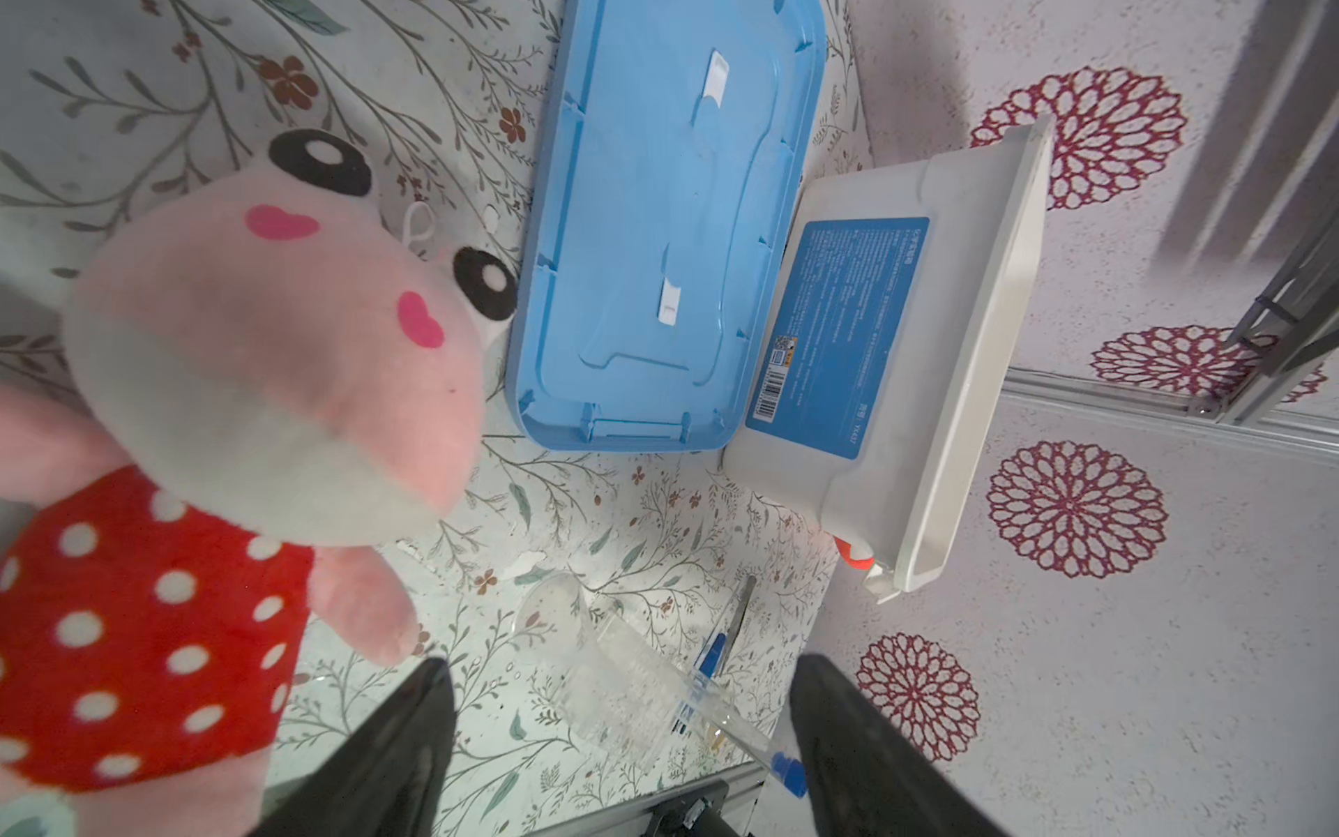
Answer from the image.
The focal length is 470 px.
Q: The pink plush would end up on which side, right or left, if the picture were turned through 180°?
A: right
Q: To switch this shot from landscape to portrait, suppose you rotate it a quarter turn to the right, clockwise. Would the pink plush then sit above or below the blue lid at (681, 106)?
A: above
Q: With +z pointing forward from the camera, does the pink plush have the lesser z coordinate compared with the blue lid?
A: yes
